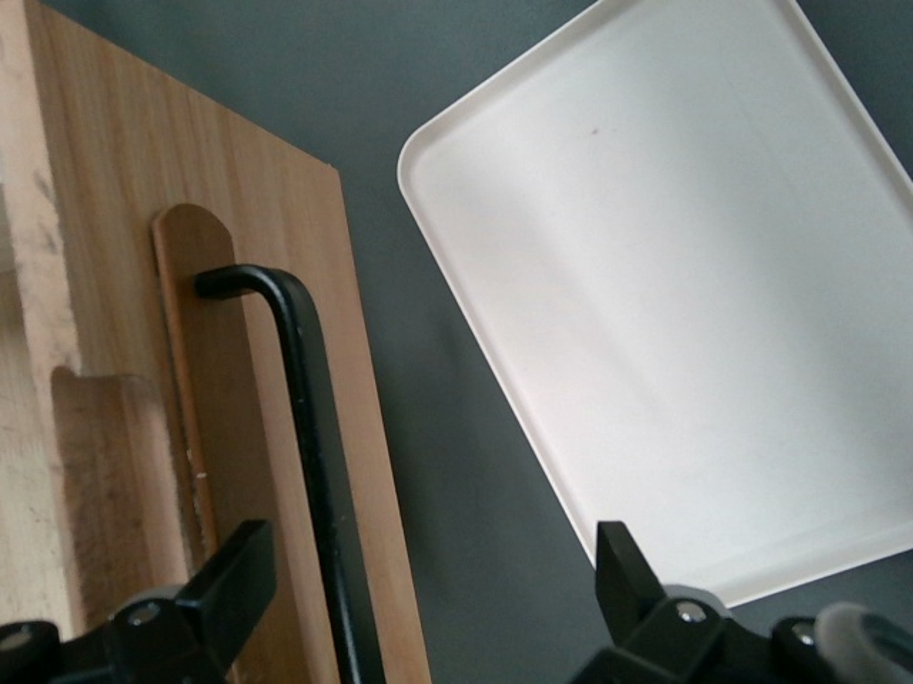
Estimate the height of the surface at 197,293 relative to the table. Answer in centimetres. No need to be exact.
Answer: ~26 centimeters.
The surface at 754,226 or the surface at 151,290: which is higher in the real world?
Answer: The surface at 151,290.
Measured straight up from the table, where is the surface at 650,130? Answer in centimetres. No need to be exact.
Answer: ~0 centimeters.
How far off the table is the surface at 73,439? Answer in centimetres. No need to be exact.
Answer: ~29 centimeters.
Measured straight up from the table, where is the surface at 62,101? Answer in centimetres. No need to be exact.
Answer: ~29 centimeters.
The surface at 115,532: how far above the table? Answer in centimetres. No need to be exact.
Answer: ~29 centimeters.
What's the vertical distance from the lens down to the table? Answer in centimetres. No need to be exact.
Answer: ~38 centimeters.
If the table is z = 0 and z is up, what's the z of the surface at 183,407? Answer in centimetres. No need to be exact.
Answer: ~27 centimeters.
